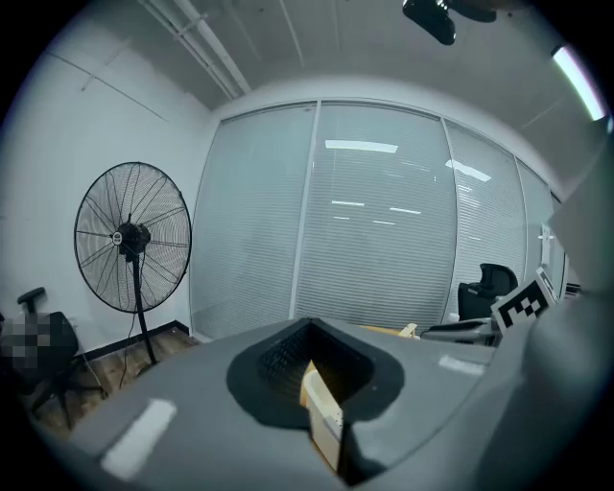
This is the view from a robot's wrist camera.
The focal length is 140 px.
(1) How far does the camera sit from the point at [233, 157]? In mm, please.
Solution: 1047 millimeters.
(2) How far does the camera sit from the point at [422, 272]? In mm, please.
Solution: 763 millimeters.
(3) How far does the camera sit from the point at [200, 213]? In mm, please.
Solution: 1104 millimeters.
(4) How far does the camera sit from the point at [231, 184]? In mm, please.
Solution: 1039 millimeters.
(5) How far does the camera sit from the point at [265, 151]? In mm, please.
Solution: 985 millimeters.
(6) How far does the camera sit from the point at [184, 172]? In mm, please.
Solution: 1038 millimeters.
